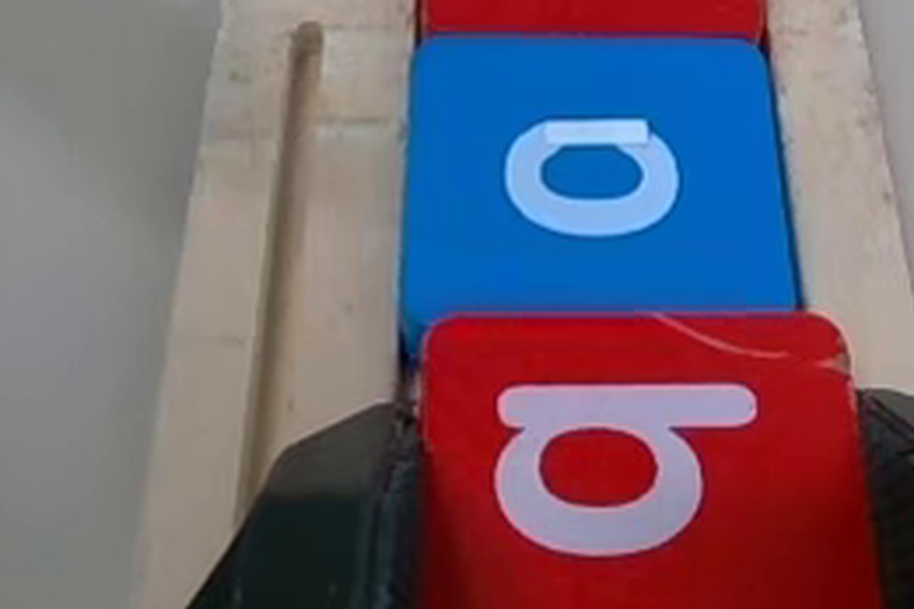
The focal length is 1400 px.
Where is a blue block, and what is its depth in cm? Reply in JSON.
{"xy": [586, 176], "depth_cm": 11.4}
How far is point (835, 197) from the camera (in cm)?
12.1
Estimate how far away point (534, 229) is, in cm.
11.2
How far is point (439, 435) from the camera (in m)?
0.092
